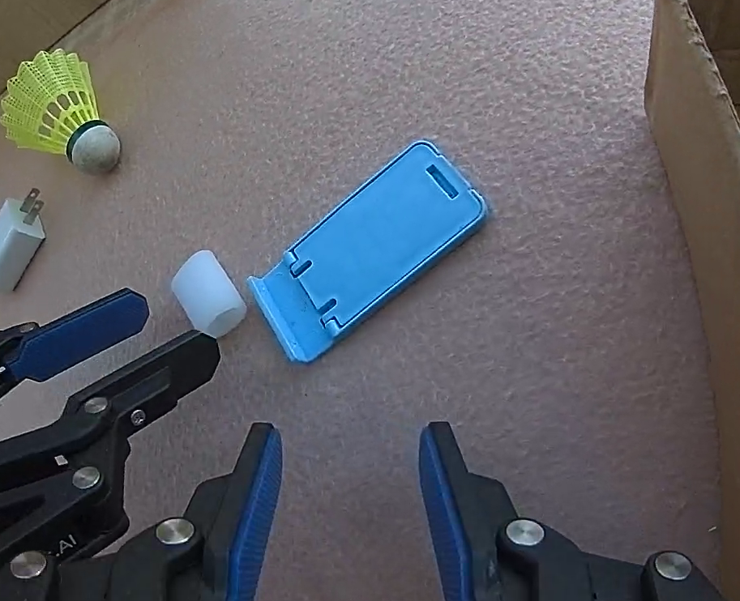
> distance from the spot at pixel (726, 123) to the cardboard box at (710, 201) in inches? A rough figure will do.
around 1 inch
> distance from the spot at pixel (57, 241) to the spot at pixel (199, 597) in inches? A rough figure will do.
around 10 inches
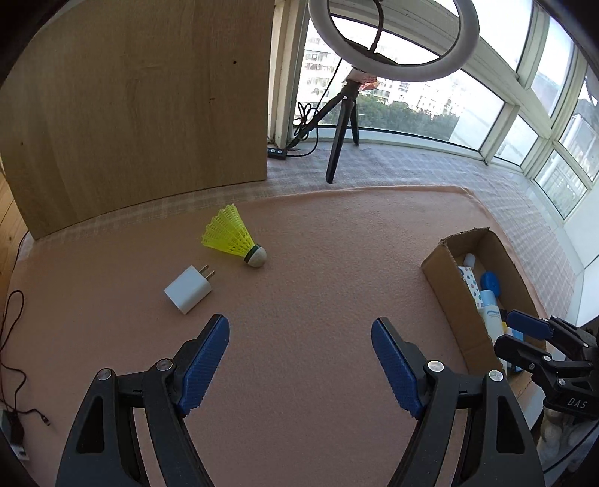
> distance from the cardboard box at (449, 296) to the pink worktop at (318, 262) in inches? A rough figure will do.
around 7 inches
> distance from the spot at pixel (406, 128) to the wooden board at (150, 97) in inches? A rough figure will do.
around 26 inches
